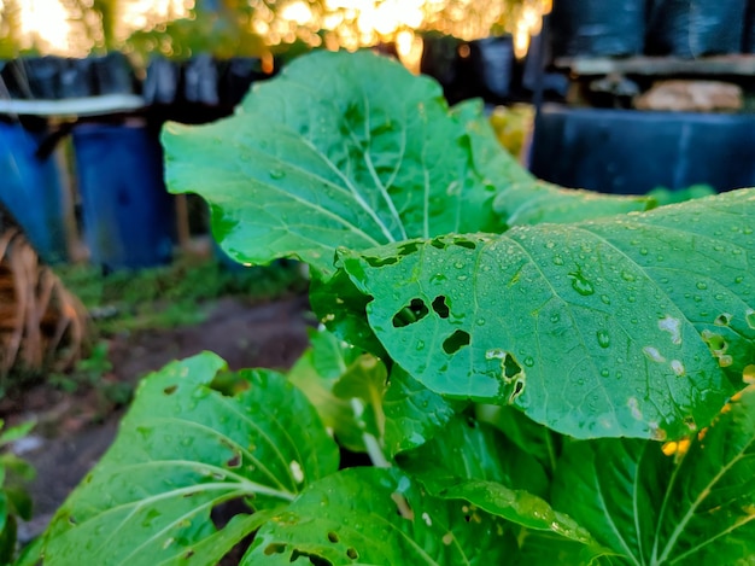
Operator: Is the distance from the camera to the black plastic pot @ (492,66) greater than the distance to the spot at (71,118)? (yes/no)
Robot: No.
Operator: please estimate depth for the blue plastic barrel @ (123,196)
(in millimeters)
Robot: About 4491 mm from the camera.
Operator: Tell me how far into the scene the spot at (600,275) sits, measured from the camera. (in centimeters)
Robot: Somewhere near 158.1 cm.
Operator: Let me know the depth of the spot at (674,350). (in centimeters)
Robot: The spot at (674,350) sits about 154.6 cm away.
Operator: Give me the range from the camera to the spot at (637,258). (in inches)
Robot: About 63.0 in from the camera.
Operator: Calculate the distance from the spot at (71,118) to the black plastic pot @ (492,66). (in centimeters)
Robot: That's roughly 240.7 cm.
